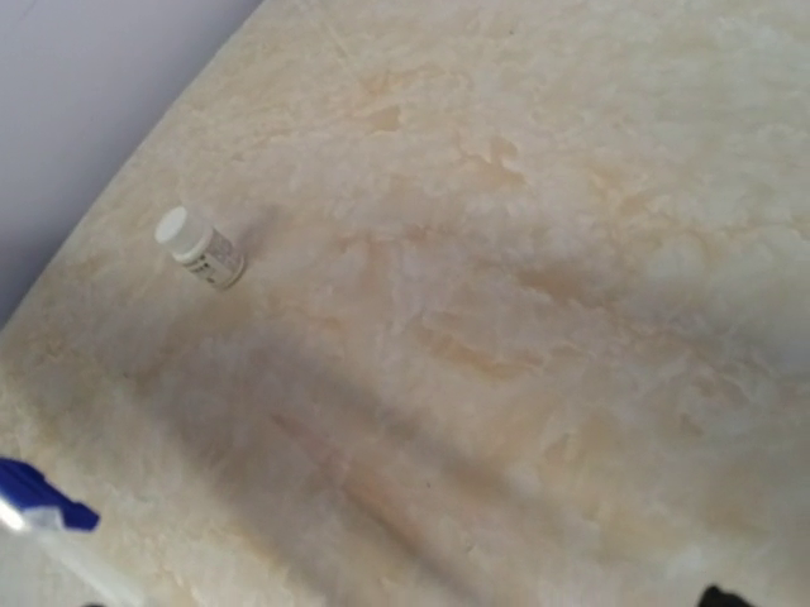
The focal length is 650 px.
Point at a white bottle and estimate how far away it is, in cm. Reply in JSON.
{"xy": [209, 256], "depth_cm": 42.1}
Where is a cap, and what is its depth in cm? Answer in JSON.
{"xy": [181, 230], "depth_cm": 40.6}
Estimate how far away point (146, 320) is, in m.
0.476
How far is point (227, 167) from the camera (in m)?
0.535
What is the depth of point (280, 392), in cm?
36.7
